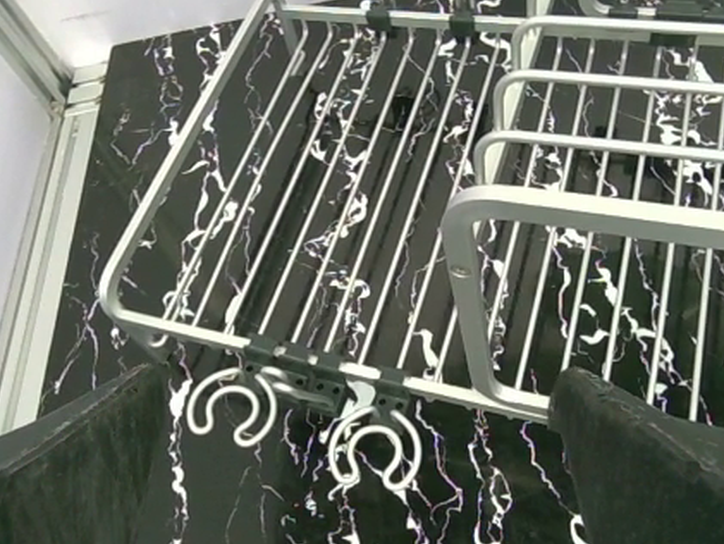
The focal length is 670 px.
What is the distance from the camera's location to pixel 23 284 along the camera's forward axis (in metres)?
0.588

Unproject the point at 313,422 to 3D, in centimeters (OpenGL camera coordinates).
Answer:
(-3.2, -9.9, -43.9)

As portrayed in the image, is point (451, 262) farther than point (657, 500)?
Yes

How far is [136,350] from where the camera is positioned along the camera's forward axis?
498mm

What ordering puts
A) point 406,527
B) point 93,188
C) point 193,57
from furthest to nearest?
point 193,57
point 93,188
point 406,527

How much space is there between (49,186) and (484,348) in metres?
0.509

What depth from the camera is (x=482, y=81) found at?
1.869ft

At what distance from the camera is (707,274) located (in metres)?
0.434

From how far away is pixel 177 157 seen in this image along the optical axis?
0.465 m

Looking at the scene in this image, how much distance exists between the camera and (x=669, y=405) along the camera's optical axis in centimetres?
39.8

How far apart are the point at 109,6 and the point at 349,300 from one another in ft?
1.334

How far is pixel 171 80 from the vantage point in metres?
0.653

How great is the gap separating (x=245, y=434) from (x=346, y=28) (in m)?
0.395

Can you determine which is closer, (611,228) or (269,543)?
(611,228)

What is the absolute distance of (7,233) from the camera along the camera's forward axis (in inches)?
24.47

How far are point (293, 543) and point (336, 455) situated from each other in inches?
2.32

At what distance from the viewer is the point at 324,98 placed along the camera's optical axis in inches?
23.44

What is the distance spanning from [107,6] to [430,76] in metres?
0.328

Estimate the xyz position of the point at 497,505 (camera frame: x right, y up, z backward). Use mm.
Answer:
(80, -138, -388)

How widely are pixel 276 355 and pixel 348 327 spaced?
0.094 meters

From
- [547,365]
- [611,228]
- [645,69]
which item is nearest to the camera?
[611,228]

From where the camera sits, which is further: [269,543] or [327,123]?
[327,123]

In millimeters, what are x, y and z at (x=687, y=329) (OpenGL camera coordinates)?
(207, -37, -421)
